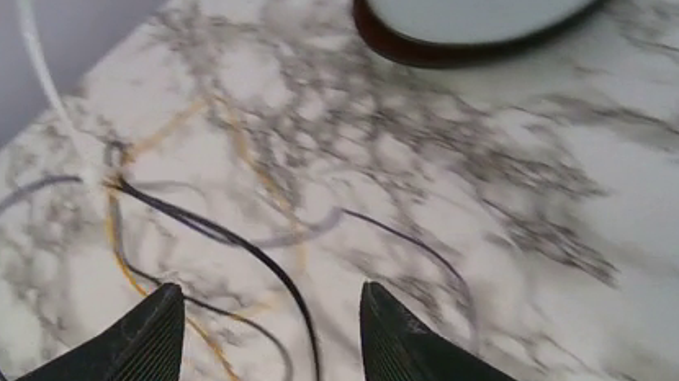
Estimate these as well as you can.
**Question:** How far off is the round dark-rimmed dish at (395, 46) from the hand's fingertips?
1: 19.5 centimeters
2: 35.3 centimeters
**Answer:** 2: 35.3 centimeters

